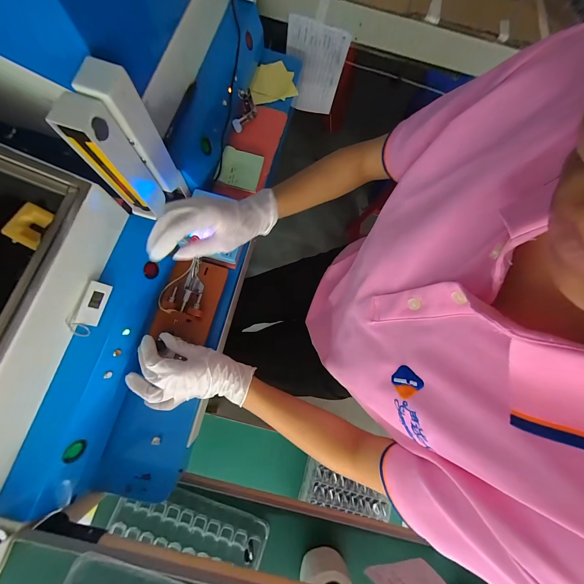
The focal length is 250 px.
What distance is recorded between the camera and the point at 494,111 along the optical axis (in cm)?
18.9

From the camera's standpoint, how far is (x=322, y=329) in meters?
0.45

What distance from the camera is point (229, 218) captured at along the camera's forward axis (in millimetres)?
299

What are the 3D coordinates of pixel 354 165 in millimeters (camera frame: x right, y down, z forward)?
(95, -191, 380)

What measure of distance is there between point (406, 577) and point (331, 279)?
45.9cm

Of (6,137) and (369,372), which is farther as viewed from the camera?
(6,137)

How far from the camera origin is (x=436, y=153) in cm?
23.2

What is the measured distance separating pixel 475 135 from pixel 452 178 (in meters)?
0.03

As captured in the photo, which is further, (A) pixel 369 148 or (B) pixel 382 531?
(B) pixel 382 531

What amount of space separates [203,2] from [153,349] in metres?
0.68

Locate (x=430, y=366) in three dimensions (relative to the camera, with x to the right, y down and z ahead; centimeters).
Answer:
(11.7, 6.3, 21.3)

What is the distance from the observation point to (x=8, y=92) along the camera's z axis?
12.99 inches

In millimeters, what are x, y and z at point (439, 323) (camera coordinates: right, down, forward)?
(125, 26, 213)

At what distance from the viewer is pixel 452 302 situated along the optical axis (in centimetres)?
20.3

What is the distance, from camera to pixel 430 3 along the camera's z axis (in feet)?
1.69

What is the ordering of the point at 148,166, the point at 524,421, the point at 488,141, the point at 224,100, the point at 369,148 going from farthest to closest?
the point at 224,100 > the point at 369,148 > the point at 148,166 > the point at 488,141 > the point at 524,421

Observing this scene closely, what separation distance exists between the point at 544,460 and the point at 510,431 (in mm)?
19

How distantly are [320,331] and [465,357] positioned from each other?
0.27 meters

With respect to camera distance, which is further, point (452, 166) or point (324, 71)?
point (324, 71)

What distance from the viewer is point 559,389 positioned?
0.13 meters

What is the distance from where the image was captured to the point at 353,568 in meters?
0.42

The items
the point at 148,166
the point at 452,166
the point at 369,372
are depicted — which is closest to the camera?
the point at 452,166

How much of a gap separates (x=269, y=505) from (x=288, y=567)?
0.10 meters
